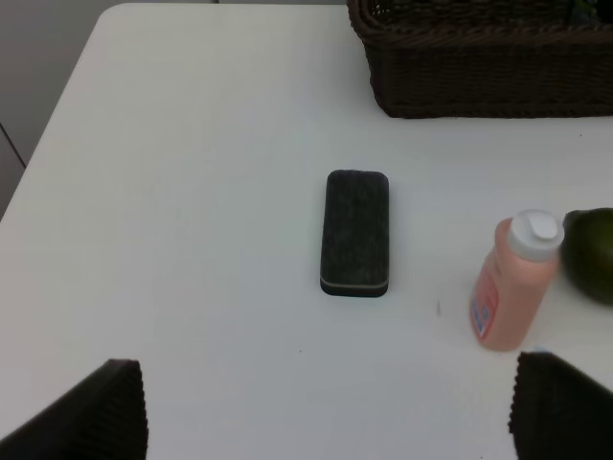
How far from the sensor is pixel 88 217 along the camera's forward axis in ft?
1.349

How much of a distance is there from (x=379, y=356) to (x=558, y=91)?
0.794 feet

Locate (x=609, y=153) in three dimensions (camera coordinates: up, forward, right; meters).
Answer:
(0.053, 0.425, 0.220)

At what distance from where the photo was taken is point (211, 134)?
17.91 inches

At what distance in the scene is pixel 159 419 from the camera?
0.324m

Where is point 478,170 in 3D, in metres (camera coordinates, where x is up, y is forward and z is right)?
(0.041, 0.422, 0.125)

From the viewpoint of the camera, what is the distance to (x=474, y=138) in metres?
0.440

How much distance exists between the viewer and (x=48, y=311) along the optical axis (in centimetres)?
36.8

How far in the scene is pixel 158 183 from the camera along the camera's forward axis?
0.427 metres

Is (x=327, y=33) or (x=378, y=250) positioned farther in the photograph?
(x=327, y=33)

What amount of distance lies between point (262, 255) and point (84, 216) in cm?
13.2

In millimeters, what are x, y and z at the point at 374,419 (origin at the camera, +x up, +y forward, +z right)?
(-105, 319, 38)

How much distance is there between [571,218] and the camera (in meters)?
0.363

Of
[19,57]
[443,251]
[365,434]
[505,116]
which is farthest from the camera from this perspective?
[19,57]

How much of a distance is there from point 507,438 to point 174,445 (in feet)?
0.579

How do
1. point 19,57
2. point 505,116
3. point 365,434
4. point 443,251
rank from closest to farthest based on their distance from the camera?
point 365,434 < point 443,251 < point 505,116 < point 19,57

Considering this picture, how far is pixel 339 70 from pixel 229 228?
0.598 feet

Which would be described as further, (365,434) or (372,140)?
(372,140)

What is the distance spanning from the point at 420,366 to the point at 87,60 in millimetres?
389

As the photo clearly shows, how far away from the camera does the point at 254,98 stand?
1.569 feet

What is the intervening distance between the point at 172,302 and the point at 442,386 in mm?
170

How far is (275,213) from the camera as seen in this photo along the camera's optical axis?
0.406 metres

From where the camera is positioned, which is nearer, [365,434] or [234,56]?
[365,434]
